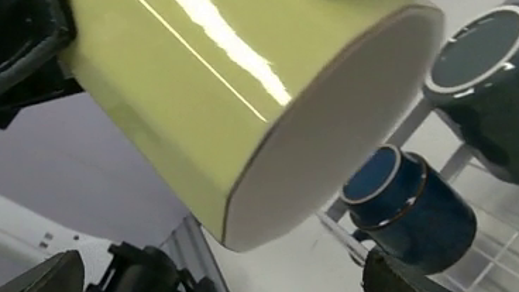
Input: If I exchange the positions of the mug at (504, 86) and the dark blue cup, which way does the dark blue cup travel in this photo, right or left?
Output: right
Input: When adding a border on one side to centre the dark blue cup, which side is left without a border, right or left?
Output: left
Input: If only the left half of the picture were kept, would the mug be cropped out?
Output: yes
